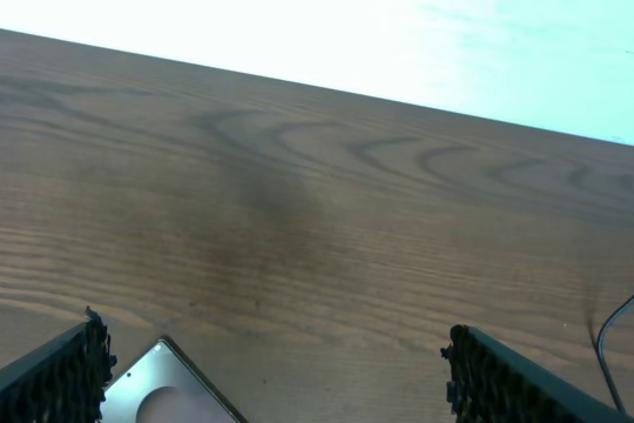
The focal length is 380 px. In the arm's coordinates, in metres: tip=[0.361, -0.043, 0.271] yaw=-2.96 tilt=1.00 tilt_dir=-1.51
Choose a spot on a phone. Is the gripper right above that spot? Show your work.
Phone: pixel (164, 382)
Spot straight below the gripper: (225, 409)
Offset right in the image ~ -0.053 m
Offset up in the image ~ 0.020 m
Image right, in the arm's axes = (cos(yaw), sin(yaw)) = (cos(-2.96), sin(-2.96)) = (-0.984, -0.181)
Image up, in the arm's axes = (-sin(yaw), cos(yaw)) = (0.181, -0.984)
Move = offset right * image right + offset up * image up = -0.053 * (-0.984, -0.181) + 0.020 * (0.181, -0.984) = (0.056, -0.010) m
Goal = tip + move = (0.361, -0.043) + (0.056, -0.010) = (0.417, -0.053) m
Distance to move = sqrt(0.056**2 + (-0.010)**2) = 0.057 m
Lined up (within 0.02 m)? 0.057 >= 0.02, so no
